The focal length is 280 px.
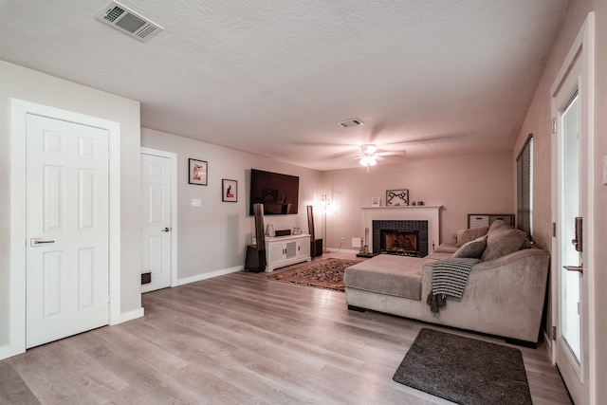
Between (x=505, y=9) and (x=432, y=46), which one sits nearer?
(x=505, y=9)

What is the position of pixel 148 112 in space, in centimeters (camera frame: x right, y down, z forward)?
(-197, -114, 352)

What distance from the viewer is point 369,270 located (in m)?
3.23

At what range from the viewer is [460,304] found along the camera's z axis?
8.75 feet

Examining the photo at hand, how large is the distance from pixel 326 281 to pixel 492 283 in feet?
8.42

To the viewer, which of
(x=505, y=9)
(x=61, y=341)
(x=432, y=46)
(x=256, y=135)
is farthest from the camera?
(x=256, y=135)

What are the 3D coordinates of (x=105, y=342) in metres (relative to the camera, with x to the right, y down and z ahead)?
(-1.82, 1.29, 2.55)

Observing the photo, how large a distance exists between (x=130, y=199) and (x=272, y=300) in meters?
2.12

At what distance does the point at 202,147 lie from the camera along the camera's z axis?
16.2ft

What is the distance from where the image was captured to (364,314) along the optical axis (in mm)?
3215

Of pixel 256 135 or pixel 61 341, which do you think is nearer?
pixel 61 341

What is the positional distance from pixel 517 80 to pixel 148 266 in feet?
16.7

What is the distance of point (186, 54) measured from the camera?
220cm

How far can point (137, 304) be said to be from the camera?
315 centimetres

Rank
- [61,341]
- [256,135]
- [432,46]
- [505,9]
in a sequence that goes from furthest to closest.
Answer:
[256,135] → [61,341] → [432,46] → [505,9]

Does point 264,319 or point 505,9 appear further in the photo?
point 264,319

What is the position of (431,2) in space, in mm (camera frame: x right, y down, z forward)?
(749, -1176, 1629)

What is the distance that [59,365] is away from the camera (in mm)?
2186

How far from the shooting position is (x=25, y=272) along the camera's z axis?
7.95 feet

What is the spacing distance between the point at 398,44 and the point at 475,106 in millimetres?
1840

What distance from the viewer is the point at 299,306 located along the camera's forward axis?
3447 mm

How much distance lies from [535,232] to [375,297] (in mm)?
1841

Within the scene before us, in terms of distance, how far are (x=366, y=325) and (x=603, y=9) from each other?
2.78m
